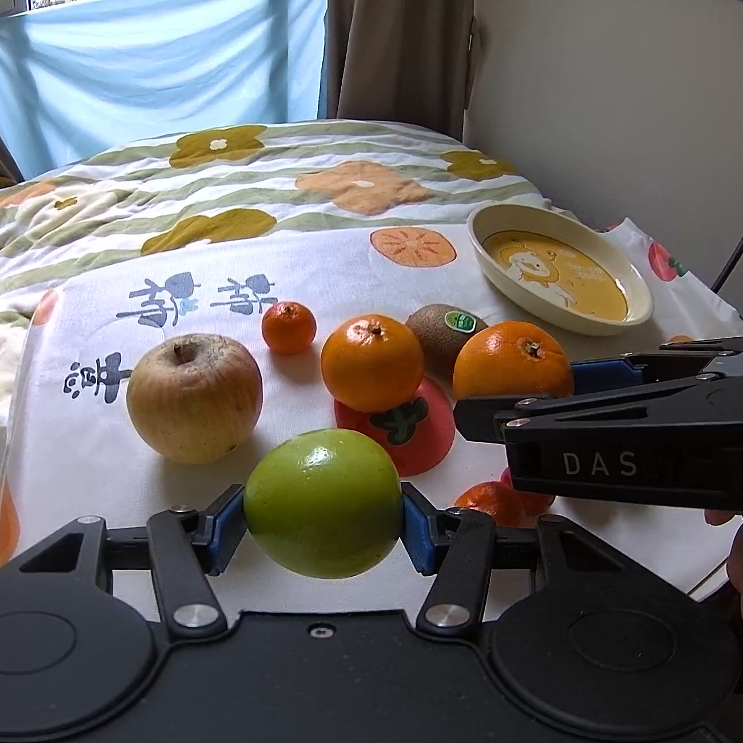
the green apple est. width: 48 millimetres
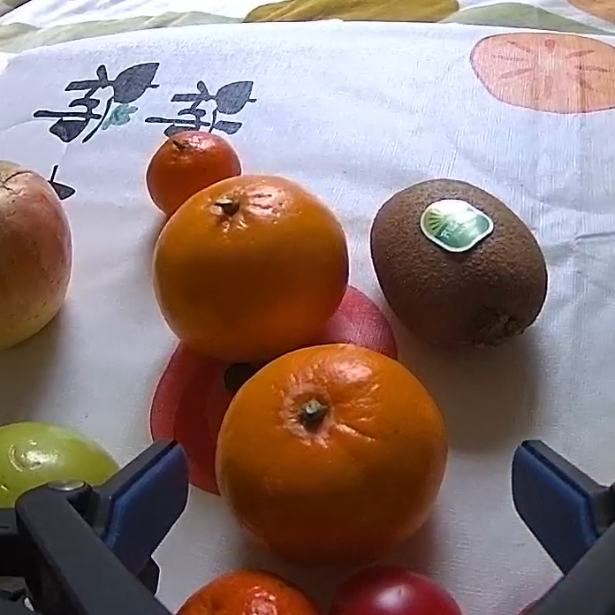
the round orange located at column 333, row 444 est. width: 57 millimetres
